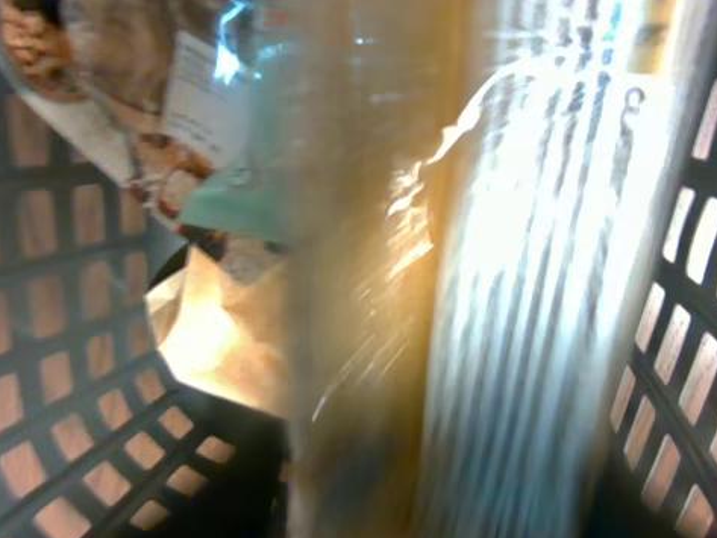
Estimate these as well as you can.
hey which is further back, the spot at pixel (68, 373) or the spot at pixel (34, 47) Between the spot at pixel (68, 373) and the spot at pixel (34, 47), the more distant from the lens is the spot at pixel (68, 373).
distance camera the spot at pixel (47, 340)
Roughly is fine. The camera is separated from the spot at pixel (47, 340) by 9in.
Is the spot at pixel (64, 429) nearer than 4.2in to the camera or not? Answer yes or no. no
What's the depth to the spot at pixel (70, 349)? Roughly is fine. Seen from the camera, the spot at pixel (70, 349) lies at a depth of 9in.
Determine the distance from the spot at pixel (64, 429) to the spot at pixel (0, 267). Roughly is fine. The spot at pixel (0, 267) lies at a distance from the spot at pixel (64, 429) of about 3in.
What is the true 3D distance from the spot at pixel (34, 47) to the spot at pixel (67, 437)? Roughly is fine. Measured point to point, the spot at pixel (34, 47) and the spot at pixel (67, 437) are 6in apart.
